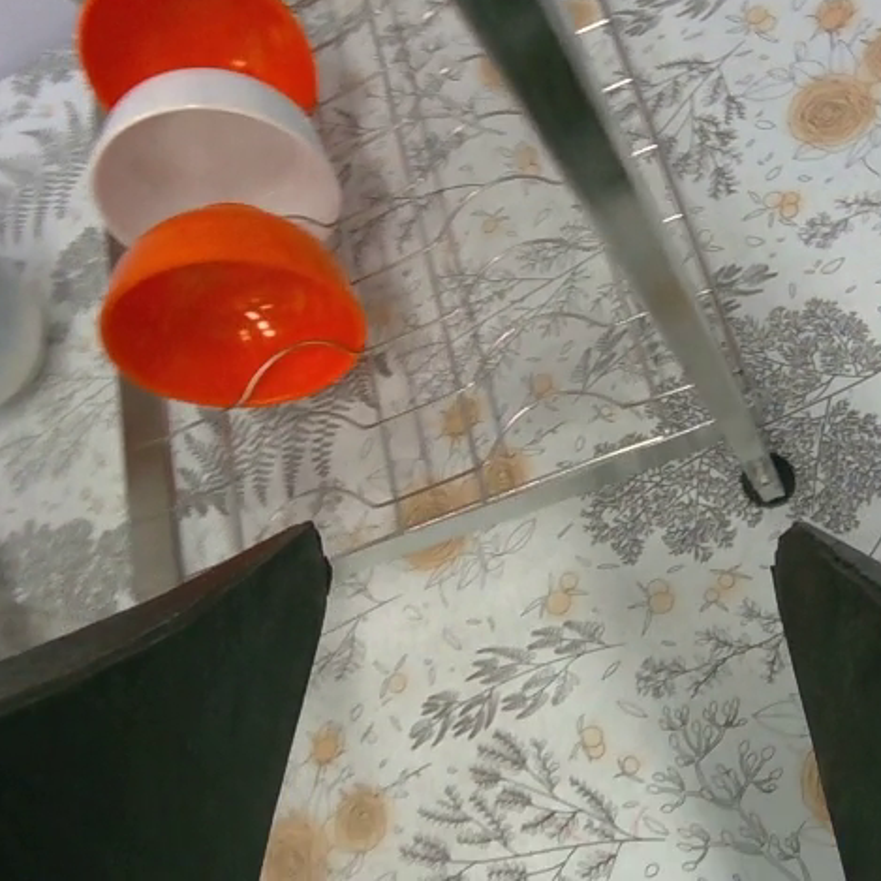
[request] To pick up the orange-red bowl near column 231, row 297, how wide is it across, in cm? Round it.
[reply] 10
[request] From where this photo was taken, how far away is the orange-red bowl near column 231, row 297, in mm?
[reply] 358
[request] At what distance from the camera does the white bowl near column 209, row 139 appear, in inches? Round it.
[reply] 14
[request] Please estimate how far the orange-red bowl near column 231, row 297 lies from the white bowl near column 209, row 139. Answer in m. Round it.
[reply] 0.07
